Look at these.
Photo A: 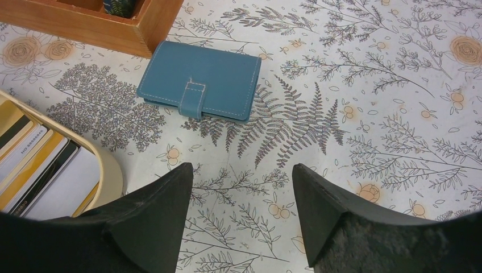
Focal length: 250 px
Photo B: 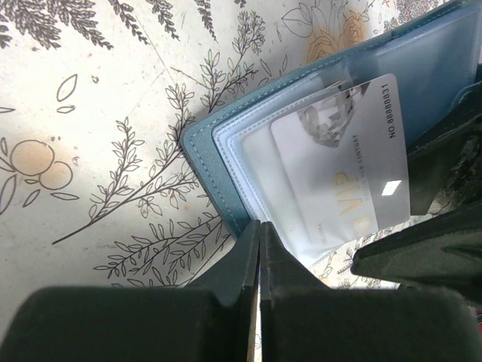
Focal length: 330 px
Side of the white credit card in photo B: right.
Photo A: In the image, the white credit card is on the left.
